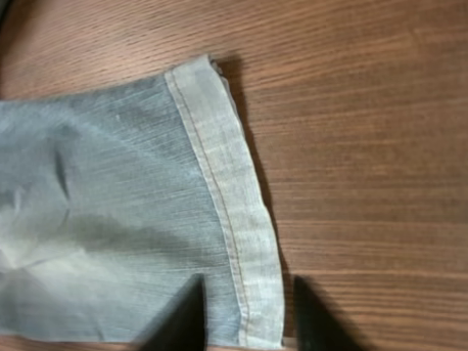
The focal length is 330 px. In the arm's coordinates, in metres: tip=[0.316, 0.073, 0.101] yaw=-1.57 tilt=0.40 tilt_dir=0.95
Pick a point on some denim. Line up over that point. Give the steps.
Denim: at (98, 201)
Going straight down, the gripper lands at: (319, 191)
Gap right in the picture: about -0.176 m
Gap up in the picture: about -0.026 m
Picture right, in the arm's axes = (cos(yaw), sin(yaw)) = (cos(-1.57), sin(-1.57)) = (0.001, -1.000)
Picture up, in the arm's axes = (-sin(yaw), cos(yaw)) = (1.000, 0.001)
Move = gap right * picture right + gap up * picture up = -0.176 * (0.001, -1.000) + (-0.026) * (1.000, 0.001) = (-0.026, 0.176) m
Goal = tip + move = (0.316, 0.073) + (-0.026, 0.176) = (0.290, 0.249) m
Distance to move = sqrt((-0.026)^2 + 0.176^2) = 0.178 m
Lined up to begin with (within 0.02 m)? 0.178 >= 0.02, so no
